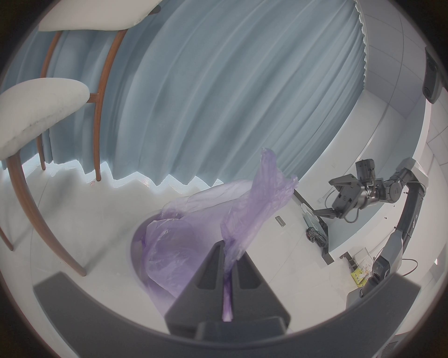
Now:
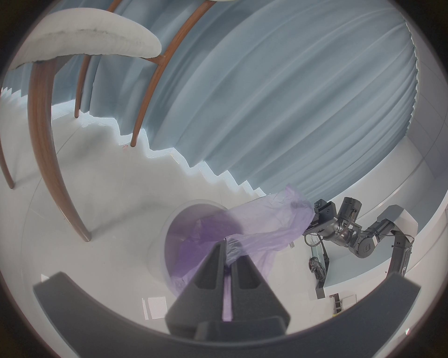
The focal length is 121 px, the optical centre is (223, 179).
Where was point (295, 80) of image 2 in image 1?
[228, 72]
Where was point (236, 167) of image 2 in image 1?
[203, 170]
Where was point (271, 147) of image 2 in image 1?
[227, 142]
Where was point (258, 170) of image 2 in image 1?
[223, 166]
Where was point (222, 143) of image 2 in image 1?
[179, 152]
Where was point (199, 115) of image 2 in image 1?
[148, 134]
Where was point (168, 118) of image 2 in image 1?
[121, 146]
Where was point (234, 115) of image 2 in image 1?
[178, 124]
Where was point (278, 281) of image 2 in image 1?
[279, 262]
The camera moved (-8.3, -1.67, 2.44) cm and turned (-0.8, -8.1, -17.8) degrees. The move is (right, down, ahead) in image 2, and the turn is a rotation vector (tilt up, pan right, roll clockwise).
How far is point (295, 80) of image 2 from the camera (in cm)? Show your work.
Match in image 1: (228, 72)
Lens distortion: too large to triangulate
Depth by eye ≈ 37.5 cm
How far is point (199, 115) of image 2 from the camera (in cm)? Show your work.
Match in image 1: (148, 134)
Lens distortion: too large to triangulate
Depth by eye ≈ 47.1 cm
